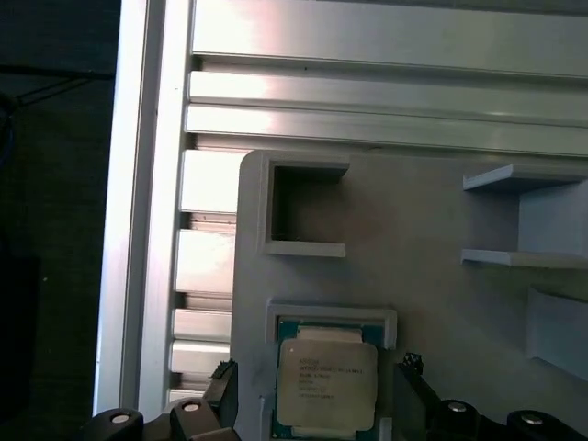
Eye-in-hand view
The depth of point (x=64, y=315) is 1008 millimetres.
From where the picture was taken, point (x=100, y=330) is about 180 millimetres away.
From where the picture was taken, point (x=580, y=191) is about 136 millimetres away.
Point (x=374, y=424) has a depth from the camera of 160 millimetres.
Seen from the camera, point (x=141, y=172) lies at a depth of 181 millimetres.
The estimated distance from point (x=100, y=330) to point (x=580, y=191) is 219 millimetres.
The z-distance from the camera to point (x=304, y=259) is 173 millimetres.
